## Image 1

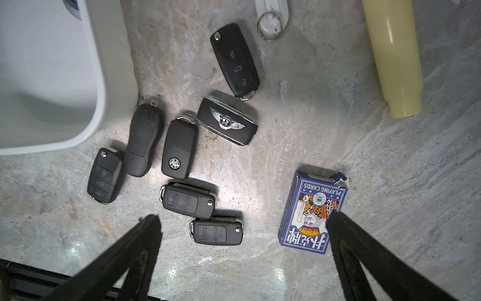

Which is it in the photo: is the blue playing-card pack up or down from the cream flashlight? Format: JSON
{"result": "down"}
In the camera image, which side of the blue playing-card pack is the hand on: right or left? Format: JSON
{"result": "left"}
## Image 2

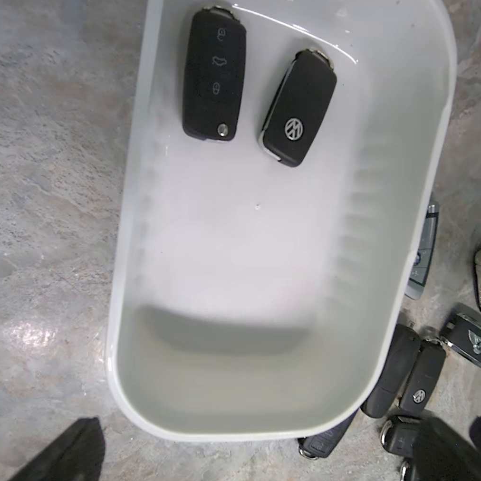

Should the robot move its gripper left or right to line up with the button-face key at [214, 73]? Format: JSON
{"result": "left"}
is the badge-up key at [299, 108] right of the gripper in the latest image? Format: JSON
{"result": true}
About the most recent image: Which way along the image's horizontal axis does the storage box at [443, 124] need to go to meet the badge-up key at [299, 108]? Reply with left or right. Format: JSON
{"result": "left"}
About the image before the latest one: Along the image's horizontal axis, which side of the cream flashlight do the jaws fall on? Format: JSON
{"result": "left"}
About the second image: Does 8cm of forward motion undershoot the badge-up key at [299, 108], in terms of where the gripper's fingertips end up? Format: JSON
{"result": true}
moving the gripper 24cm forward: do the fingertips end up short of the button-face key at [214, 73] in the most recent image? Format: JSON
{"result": false}
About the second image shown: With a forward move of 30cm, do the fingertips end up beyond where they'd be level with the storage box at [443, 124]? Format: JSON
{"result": true}
